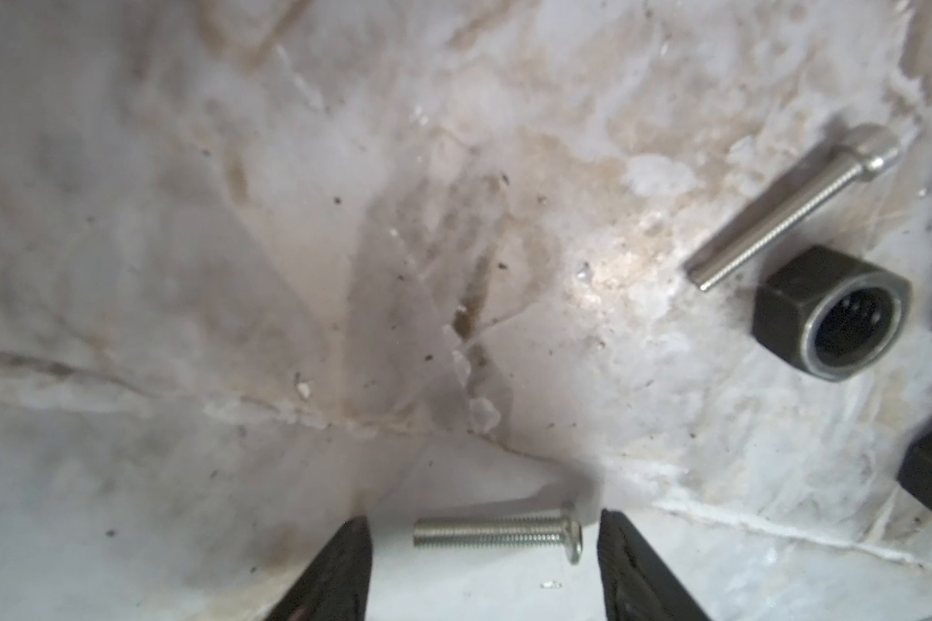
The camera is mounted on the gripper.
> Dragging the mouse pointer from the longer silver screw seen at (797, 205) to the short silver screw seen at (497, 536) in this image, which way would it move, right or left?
left
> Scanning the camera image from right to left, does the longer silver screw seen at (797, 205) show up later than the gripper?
no
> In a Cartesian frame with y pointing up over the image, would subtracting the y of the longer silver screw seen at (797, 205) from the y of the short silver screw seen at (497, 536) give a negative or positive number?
negative
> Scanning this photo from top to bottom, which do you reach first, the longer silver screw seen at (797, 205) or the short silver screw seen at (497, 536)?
the longer silver screw
